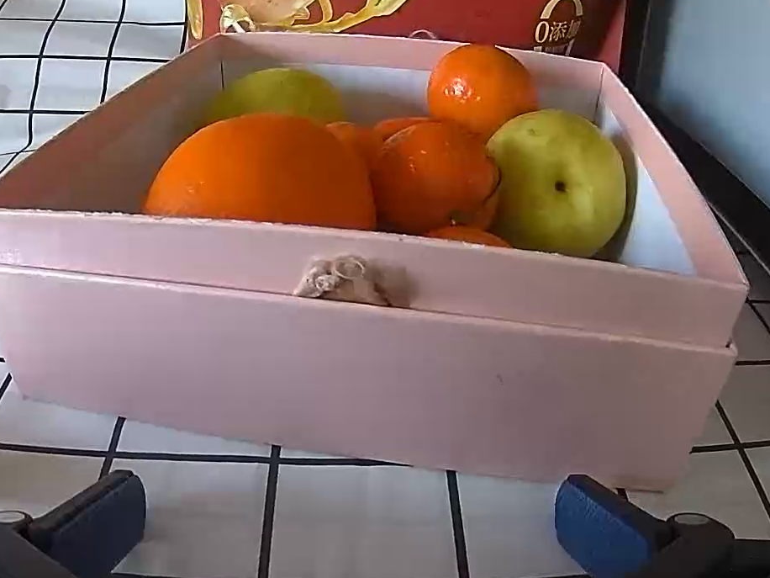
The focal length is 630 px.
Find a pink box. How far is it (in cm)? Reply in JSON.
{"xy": [517, 362], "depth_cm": 13.7}
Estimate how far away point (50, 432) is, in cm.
17.3
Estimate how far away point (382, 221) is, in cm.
19.6
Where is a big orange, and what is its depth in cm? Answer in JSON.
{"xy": [274, 168], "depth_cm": 16.6}
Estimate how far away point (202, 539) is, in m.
0.147
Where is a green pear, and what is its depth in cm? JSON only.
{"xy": [297, 92], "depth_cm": 25.5}
